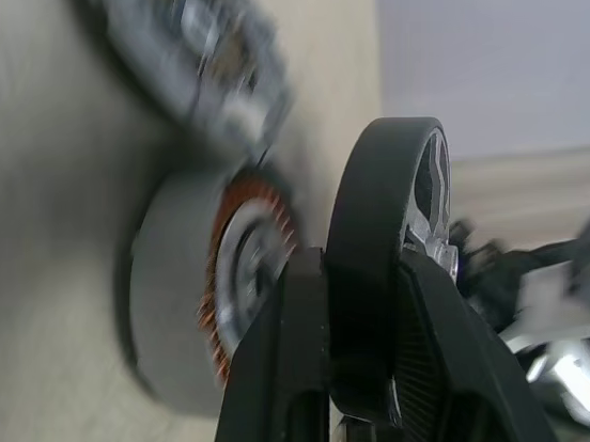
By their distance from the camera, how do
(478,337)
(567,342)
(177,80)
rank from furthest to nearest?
(567,342) → (177,80) → (478,337)

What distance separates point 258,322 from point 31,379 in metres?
0.052

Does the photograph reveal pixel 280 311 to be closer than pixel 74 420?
Yes

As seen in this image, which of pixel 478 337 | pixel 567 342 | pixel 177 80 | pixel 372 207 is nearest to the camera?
pixel 478 337

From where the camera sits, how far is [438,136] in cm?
13.2

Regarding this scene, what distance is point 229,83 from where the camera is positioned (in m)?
0.131

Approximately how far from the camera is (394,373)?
8.0 centimetres

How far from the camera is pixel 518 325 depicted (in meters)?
0.201

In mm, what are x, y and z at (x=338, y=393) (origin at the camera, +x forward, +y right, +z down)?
(87, 9, 36)

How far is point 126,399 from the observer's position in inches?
4.18

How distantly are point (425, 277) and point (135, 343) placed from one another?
7.4 cm

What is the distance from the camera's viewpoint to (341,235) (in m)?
0.086

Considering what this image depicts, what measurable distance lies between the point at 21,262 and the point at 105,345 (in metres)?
0.029

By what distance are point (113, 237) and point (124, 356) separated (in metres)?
0.030

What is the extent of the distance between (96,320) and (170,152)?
0.052 meters

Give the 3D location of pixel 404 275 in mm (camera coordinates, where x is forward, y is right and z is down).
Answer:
(76, 20, 10)

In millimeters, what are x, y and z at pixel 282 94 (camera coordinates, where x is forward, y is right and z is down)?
(169, -5, -51)

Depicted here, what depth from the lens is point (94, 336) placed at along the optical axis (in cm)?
9.9

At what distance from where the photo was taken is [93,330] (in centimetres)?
9.9

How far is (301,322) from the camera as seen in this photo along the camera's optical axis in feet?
0.218

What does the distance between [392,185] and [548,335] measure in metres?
0.158

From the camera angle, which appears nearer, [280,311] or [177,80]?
[280,311]

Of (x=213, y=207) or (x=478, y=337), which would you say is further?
(x=213, y=207)
